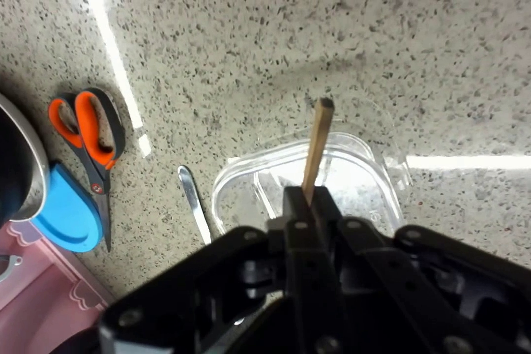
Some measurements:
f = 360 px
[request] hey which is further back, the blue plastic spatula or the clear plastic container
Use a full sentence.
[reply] When the blue plastic spatula and the clear plastic container are compared by camera distance, the farther is the blue plastic spatula.
